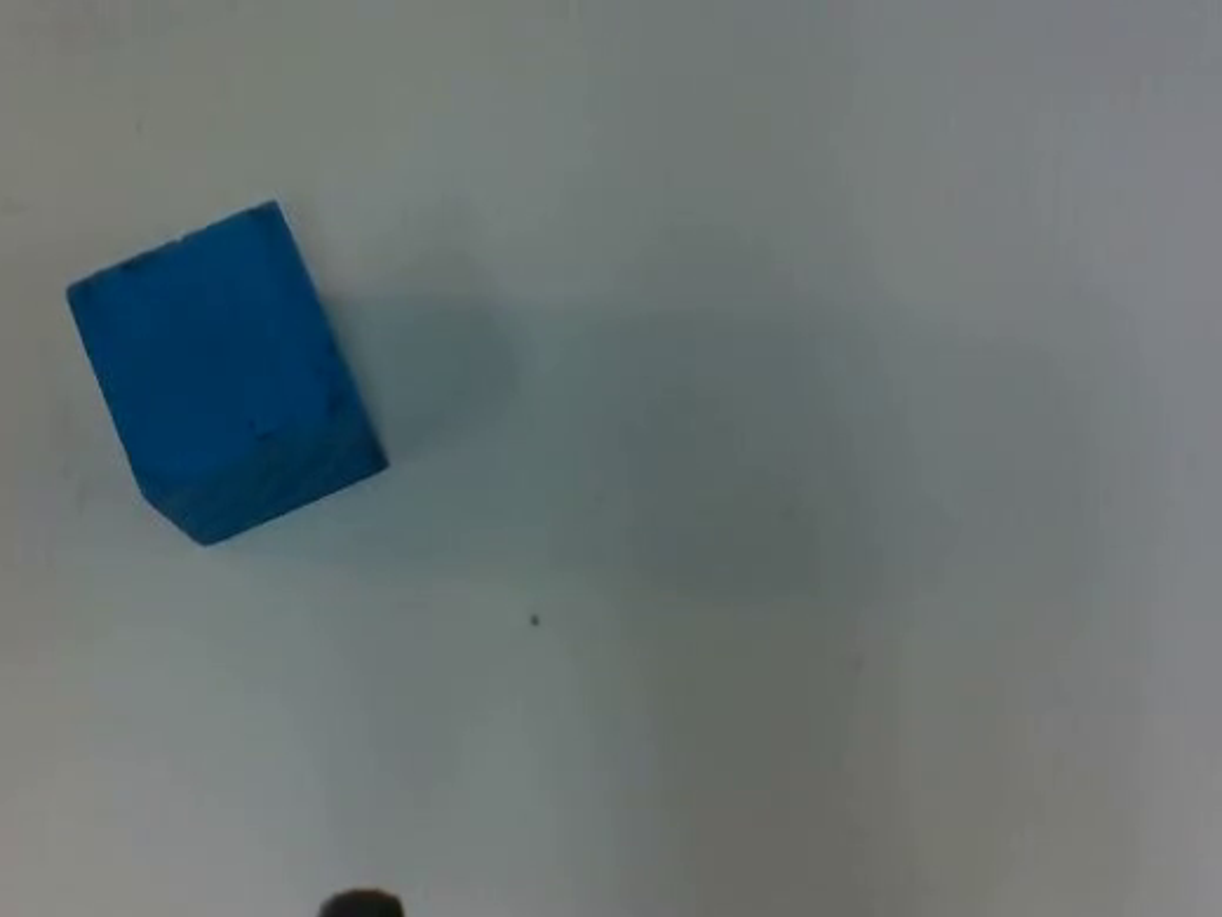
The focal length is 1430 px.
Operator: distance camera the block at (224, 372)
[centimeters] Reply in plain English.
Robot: The block at (224, 372) appears at a camera distance of 29.6 cm.
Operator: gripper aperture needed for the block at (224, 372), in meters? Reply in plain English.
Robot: The real-world width of the block at (224, 372) is close to 0.049 m.
